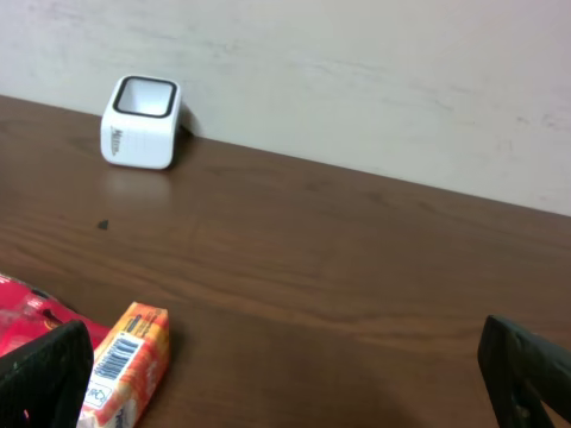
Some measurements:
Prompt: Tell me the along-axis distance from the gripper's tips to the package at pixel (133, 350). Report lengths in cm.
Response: 9.0 cm

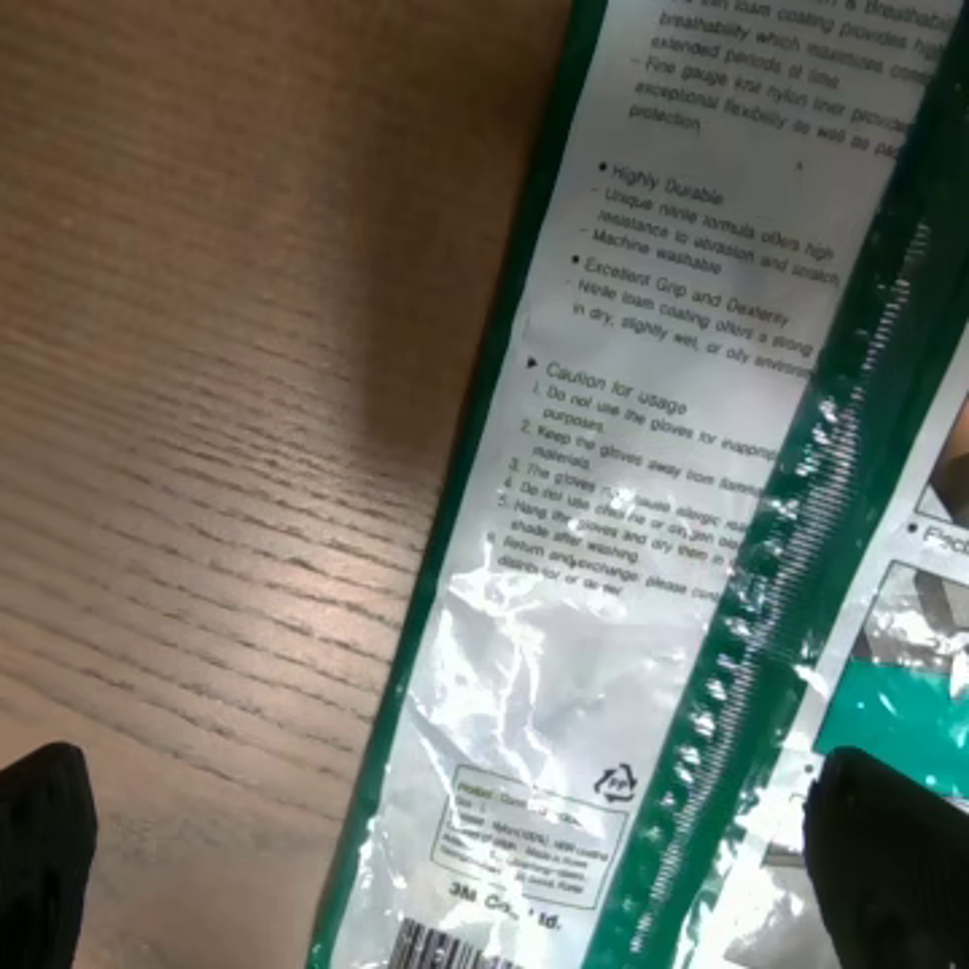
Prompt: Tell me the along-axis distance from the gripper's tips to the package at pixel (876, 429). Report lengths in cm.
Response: 6.6 cm

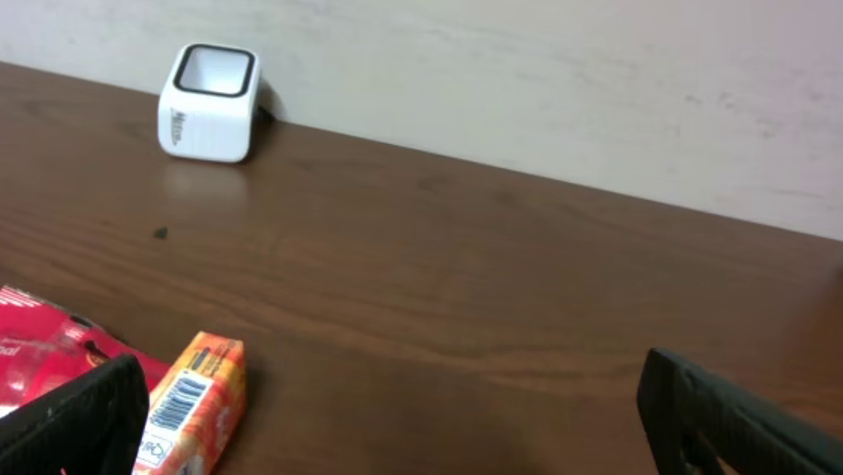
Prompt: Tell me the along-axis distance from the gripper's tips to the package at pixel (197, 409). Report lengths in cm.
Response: 8.3 cm

